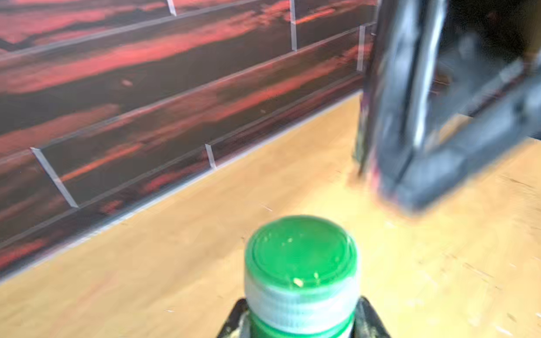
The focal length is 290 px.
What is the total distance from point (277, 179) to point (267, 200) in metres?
0.051

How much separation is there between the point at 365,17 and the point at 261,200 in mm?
495

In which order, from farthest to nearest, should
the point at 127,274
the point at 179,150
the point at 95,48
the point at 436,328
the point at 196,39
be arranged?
the point at 179,150 > the point at 196,39 > the point at 127,274 > the point at 95,48 > the point at 436,328

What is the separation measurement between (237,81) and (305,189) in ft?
0.732

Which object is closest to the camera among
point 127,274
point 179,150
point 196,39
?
point 127,274

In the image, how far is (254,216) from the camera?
0.468 m

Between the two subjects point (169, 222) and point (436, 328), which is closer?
point (436, 328)

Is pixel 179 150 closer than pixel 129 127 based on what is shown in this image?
No

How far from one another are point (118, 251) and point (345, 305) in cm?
45.6

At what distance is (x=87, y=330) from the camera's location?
37.5 centimetres

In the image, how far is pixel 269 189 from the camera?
51.1cm

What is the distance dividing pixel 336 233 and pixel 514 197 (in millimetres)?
487

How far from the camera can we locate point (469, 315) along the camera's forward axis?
312 millimetres

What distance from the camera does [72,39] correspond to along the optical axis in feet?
1.218

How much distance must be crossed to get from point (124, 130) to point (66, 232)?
0.570ft

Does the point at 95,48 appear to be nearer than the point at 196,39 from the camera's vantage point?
Yes

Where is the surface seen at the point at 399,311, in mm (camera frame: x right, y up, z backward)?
(145, -148, -328)

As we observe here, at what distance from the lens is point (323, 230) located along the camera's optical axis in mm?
82

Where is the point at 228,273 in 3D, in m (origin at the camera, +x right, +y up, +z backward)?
(-0.052, -0.126, -0.400)

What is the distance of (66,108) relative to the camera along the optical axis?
404 mm

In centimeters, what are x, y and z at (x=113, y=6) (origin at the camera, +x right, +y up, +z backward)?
(-19.8, 19.4, -37.7)

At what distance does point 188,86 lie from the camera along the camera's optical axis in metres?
0.487

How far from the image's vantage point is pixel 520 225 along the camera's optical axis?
38.1 centimetres
